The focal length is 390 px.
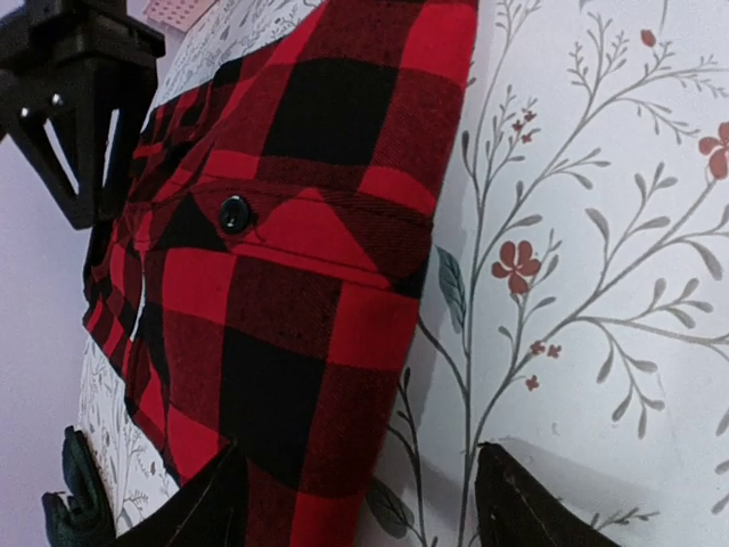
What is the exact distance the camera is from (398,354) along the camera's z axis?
11.2 centimetres

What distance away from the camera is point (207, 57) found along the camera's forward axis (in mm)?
361

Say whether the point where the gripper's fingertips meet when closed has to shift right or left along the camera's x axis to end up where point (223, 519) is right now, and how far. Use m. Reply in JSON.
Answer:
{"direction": "left", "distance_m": 0.033}

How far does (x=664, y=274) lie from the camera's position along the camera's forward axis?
0.259 ft

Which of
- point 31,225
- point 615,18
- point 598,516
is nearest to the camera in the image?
point 598,516

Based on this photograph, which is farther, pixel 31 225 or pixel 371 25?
pixel 31 225

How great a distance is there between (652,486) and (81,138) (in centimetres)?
23.4

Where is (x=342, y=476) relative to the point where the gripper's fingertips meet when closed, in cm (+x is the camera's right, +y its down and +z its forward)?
(-0.6, 0.8, 0.7)

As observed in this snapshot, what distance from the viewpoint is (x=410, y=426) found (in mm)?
117

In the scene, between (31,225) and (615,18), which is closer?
(615,18)

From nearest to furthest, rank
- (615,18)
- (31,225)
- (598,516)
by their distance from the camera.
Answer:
(598,516), (615,18), (31,225)

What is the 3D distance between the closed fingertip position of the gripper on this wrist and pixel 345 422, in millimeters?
14

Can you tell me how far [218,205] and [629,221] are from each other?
0.13 meters

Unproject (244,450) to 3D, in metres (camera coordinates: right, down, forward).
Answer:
(-0.037, 0.058, 0.110)

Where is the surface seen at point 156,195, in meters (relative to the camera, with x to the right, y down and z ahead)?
(-0.118, -0.042, 0.200)

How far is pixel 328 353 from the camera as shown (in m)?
0.11

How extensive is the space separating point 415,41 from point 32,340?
56.2 centimetres

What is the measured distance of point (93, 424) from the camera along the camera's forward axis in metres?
0.35

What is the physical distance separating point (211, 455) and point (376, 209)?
3.98 inches

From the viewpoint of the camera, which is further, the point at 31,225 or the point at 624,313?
the point at 31,225

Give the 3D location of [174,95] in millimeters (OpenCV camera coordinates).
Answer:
(-226, -209, 403)

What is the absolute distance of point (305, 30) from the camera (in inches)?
5.46

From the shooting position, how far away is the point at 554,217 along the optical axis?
103 mm

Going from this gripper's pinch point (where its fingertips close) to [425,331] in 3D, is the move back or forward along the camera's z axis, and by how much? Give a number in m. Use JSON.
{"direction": "forward", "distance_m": 0.028}

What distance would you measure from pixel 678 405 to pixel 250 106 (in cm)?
17.0

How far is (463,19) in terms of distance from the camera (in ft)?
0.41
